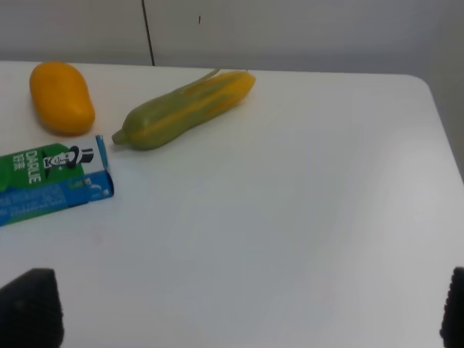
- the box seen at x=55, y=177 left-right offset from the jaws: 19.1 cm left
- tool tip to the box along axis: 33.5 cm
